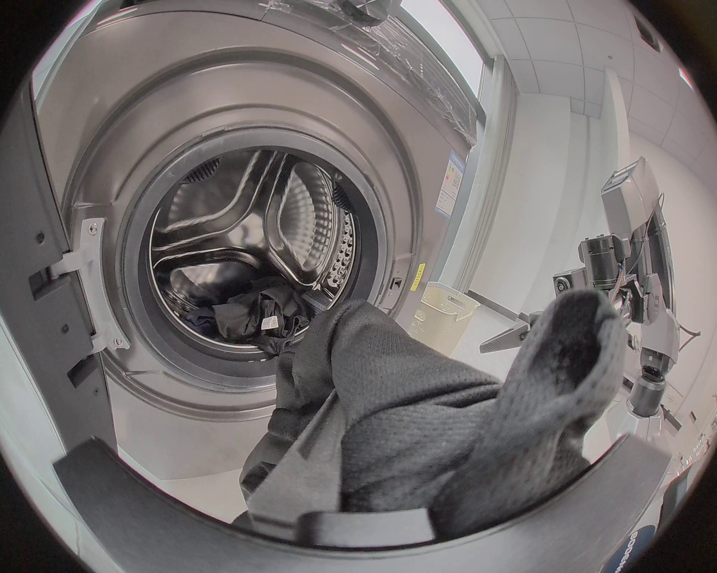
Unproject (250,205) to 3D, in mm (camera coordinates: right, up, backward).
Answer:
(-231, 173, -367)

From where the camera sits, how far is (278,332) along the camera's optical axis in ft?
1.041

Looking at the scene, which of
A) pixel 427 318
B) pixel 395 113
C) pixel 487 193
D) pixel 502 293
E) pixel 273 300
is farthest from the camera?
pixel 502 293

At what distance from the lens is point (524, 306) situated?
1812mm

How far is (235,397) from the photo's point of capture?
225 mm

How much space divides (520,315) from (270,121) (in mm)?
2662

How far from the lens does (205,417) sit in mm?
198

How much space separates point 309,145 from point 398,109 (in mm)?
124

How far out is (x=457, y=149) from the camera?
26.6cm

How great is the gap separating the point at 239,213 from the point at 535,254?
8.453 feet

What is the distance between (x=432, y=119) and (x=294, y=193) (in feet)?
1.129

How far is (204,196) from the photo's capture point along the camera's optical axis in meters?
0.311

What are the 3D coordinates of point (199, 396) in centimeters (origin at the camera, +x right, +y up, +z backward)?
(-20.9, -14.7, -19.0)

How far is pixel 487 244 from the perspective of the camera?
203.3 cm

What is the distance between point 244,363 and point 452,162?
0.463 metres

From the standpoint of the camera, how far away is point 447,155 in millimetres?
257

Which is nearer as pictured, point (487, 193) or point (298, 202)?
point (298, 202)

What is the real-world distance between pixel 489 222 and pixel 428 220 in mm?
2101

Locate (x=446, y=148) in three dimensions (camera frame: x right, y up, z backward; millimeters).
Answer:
(140, 217, -249)

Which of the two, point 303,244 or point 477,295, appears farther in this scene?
point 477,295

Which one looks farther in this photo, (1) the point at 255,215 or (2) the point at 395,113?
(1) the point at 255,215

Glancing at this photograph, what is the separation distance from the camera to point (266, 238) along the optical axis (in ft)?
1.386

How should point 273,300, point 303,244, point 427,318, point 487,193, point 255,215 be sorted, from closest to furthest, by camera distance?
1. point 273,300
2. point 255,215
3. point 303,244
4. point 427,318
5. point 487,193
